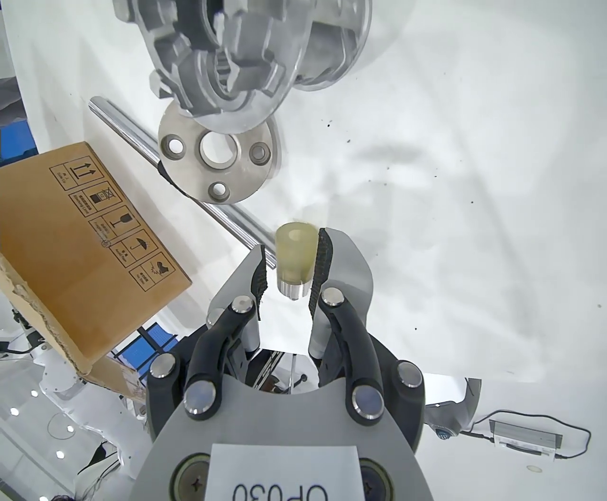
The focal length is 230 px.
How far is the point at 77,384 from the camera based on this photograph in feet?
1.81
